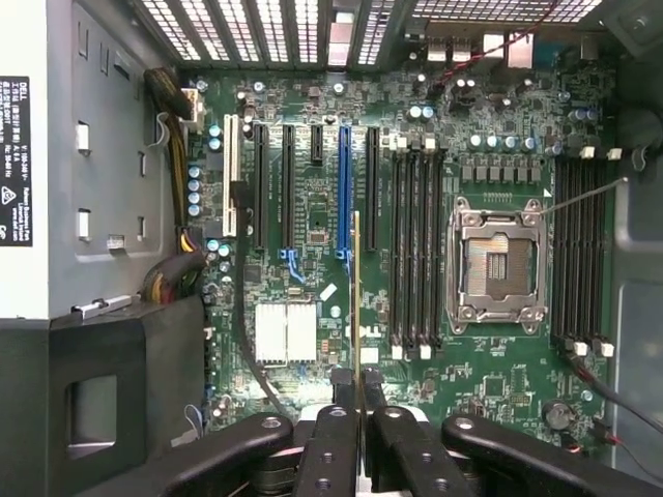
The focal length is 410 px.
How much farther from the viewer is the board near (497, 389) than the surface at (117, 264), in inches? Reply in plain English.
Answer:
The distance from the camera to the board near (497, 389) exceeds that to the surface at (117, 264) by 3.9 inches.
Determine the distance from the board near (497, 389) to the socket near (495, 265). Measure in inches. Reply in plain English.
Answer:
The direct distance between the board near (497, 389) and the socket near (495, 265) works out to 3.7 inches.
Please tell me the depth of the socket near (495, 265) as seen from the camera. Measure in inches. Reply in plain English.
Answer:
Along the camera's viewing axis, the socket near (495, 265) is 12.0 inches out.
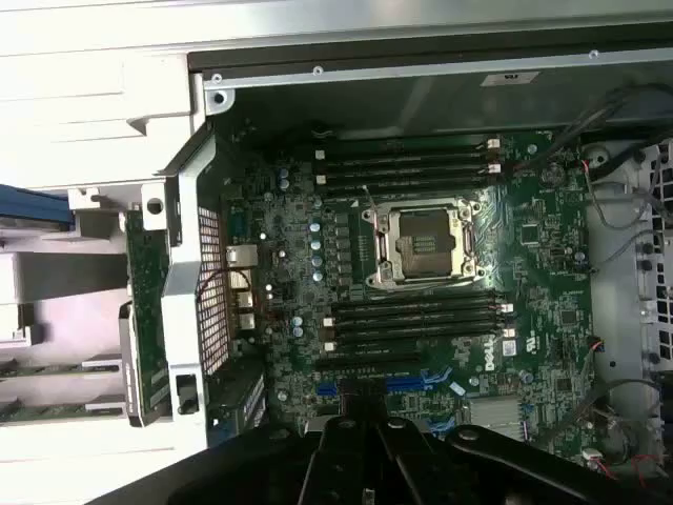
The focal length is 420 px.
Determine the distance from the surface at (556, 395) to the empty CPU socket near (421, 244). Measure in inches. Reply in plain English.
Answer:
The direct distance between the surface at (556, 395) and the empty CPU socket near (421, 244) works out to 6.9 inches.
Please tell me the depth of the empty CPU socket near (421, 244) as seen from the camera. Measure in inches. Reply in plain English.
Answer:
Along the camera's viewing axis, the empty CPU socket near (421, 244) is 13.8 inches out.
